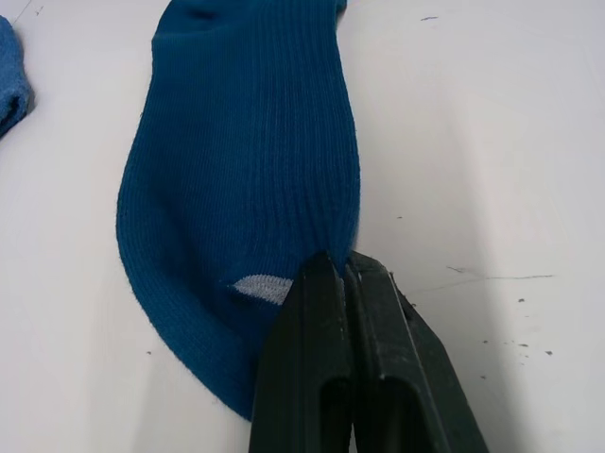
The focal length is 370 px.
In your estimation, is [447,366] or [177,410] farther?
[177,410]

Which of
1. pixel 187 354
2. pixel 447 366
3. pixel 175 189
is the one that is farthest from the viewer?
pixel 175 189

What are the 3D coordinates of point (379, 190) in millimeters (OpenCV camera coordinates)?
(22, -10, 106)

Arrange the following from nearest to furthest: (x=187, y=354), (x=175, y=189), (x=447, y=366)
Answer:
(x=447, y=366)
(x=187, y=354)
(x=175, y=189)

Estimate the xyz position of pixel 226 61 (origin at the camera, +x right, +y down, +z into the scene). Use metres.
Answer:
(-0.029, -0.064, 0.144)

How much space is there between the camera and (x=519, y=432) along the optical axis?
0.245 feet

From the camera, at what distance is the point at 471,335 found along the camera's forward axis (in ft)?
0.280

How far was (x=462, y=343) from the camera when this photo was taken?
3.35 inches

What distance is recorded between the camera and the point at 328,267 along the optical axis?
8.0 centimetres

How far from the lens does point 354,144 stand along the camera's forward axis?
0.110 metres

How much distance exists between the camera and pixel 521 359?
0.081 metres

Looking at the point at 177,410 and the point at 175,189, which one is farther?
the point at 175,189

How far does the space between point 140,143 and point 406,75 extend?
9.4 centimetres

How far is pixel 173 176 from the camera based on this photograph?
121 millimetres

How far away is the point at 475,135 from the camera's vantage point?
108mm

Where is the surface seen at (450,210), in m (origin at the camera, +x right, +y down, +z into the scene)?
(0.040, -0.004, 0.100)

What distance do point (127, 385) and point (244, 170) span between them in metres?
0.068

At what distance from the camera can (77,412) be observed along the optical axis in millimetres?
100

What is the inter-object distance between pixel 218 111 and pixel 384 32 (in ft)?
0.221

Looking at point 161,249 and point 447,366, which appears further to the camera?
point 161,249

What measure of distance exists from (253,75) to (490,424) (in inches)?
4.88

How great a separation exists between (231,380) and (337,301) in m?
0.031

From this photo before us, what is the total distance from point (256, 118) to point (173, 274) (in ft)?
0.187
